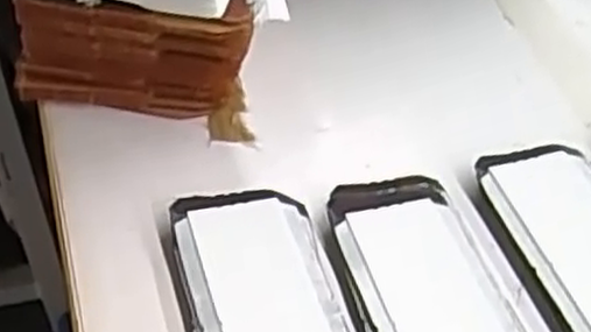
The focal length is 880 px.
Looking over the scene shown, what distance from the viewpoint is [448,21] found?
0.633 meters

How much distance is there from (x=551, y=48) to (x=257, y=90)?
8.46 inches

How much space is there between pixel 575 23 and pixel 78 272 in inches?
15.67

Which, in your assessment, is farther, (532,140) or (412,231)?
(532,140)

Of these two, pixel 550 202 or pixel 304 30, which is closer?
pixel 550 202

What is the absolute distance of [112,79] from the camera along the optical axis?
537 mm

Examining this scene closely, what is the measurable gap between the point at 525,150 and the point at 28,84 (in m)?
0.307

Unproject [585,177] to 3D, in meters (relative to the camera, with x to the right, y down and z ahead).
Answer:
(0.175, 0.007, 0.525)

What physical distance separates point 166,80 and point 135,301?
144mm

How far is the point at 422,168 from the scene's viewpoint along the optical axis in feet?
1.730

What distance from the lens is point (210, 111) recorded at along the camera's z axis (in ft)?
1.838

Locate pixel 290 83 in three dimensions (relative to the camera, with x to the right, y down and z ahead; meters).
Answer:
(-0.003, -0.055, 0.588)

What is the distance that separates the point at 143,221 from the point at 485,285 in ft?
0.630

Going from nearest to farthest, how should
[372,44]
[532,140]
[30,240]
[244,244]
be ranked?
[244,244] < [532,140] < [372,44] < [30,240]

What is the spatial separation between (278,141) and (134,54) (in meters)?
0.102

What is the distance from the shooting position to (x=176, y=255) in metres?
0.470

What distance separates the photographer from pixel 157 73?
0.531 metres

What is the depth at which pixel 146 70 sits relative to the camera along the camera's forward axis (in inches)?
20.84

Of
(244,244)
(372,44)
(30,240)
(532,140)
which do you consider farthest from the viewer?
(30,240)

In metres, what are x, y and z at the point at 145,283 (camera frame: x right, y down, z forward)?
(-0.080, 0.063, 0.466)

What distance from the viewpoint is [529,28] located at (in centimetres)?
63.3

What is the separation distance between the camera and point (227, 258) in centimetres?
46.6
